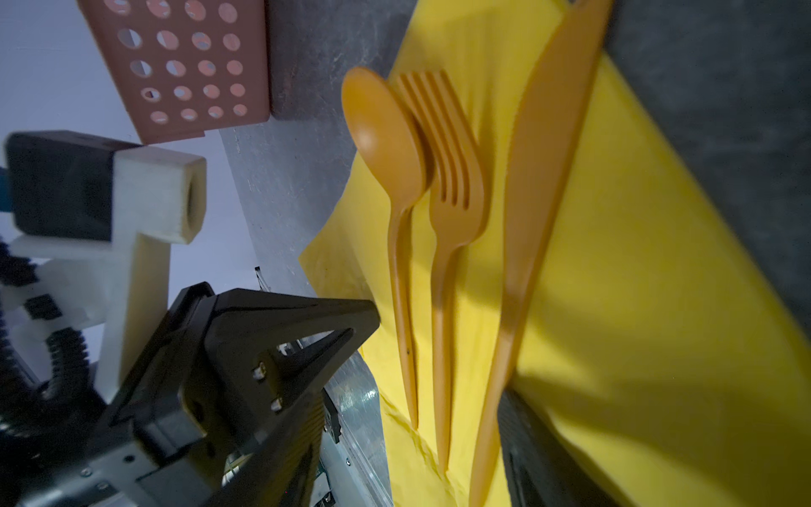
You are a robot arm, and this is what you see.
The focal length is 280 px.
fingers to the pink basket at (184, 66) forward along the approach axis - 13.3 cm
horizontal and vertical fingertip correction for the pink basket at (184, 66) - 13.1 cm left and 10.0 cm up
